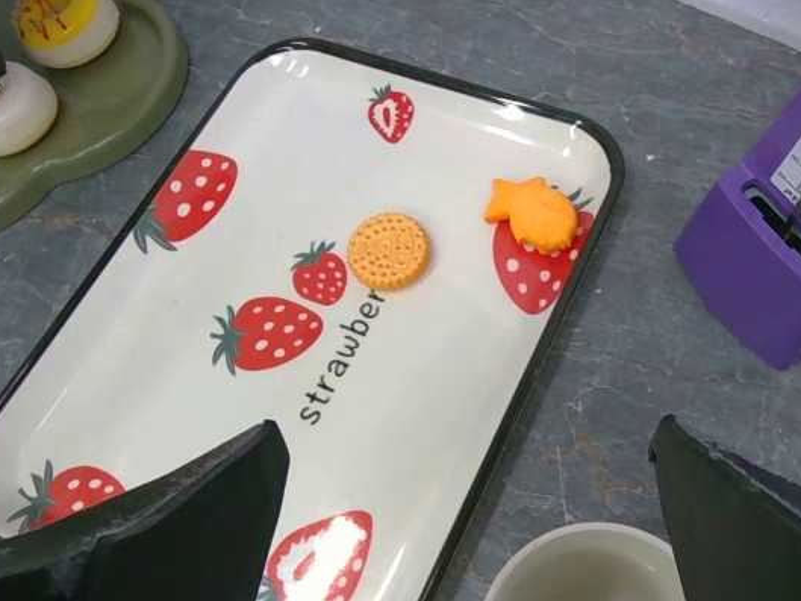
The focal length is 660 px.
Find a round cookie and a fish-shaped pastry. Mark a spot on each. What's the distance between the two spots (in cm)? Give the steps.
Round cookie: pixel (391, 239), depth ≈ 37.6 cm
Fish-shaped pastry: pixel (529, 202), depth ≈ 36.9 cm
Gap in the image plane ≈ 8.1 cm
Depth gap = 37.6 − 36.9 = 0.7 cm
Total distance = √(gap in the image plane² + depth gap²) = √(8.1² + 0.7²) = 8.1 cm
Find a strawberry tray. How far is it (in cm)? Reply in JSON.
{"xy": [221, 330], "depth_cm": 37.6}
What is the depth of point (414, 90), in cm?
42.3
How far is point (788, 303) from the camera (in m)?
0.30
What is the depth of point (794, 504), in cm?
9.4
